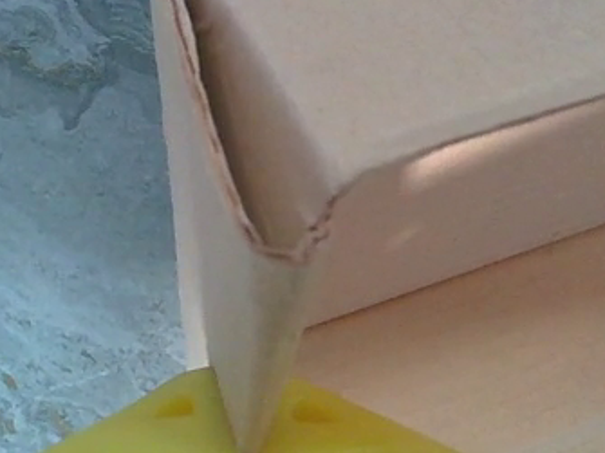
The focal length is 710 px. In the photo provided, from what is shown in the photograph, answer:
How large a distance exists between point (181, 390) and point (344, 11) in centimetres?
5.0

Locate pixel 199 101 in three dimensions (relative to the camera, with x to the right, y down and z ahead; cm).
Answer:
(-0.9, -1.1, 6.0)

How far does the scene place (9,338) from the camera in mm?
166

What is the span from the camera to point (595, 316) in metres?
0.16

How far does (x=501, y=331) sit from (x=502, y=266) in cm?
1.5

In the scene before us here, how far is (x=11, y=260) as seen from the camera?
16.4cm

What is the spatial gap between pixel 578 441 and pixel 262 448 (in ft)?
0.31

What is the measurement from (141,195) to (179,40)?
0.357ft

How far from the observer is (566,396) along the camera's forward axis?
149mm

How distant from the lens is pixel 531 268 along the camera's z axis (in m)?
0.16

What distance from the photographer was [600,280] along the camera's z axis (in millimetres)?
163

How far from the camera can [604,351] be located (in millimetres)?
154

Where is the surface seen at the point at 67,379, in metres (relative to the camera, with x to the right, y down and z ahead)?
(-0.056, 0.037, 0.169)

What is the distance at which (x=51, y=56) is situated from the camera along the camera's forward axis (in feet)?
0.53

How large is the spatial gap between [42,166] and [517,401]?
0.378 ft

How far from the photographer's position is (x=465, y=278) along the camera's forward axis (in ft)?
0.52

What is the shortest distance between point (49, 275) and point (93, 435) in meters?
0.10

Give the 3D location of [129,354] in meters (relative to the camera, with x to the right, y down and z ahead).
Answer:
(-0.042, 0.031, 0.171)
